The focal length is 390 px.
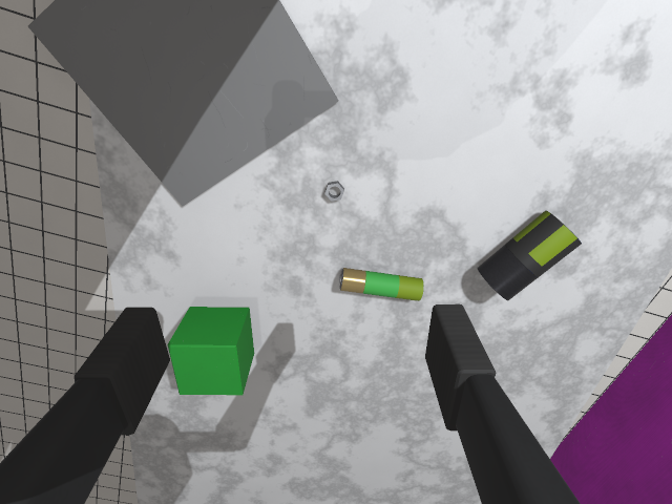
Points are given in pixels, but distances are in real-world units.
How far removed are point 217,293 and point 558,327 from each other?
0.230 meters

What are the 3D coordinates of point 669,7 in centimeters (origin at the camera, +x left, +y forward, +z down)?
(-15.5, 17.9, -11.3)

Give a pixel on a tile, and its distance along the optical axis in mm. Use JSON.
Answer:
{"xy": [189, 79], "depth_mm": 190}

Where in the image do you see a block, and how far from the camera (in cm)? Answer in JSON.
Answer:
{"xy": [212, 351], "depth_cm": 22.1}

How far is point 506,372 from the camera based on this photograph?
281 mm

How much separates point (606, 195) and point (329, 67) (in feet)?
0.561

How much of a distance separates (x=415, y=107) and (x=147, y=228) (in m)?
0.168

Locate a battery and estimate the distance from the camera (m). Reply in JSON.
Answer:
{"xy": [381, 284], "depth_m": 0.232}

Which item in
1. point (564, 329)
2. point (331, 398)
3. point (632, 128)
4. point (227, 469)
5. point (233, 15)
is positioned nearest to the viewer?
point (233, 15)

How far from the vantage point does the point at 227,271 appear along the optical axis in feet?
0.797

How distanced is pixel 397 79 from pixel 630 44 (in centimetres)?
11.2

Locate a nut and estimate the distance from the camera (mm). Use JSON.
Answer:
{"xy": [334, 196], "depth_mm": 218}

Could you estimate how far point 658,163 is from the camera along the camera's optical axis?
0.212m

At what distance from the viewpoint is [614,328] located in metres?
0.263

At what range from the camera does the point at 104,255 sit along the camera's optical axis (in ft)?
0.783

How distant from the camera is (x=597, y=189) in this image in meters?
0.218

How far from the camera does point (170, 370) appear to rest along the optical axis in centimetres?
28.1

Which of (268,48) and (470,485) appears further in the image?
(470,485)

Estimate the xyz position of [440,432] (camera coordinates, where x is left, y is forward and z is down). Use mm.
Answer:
(-84, 310, 145)

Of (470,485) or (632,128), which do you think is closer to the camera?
(632,128)

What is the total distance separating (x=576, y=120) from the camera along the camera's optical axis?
0.661 ft
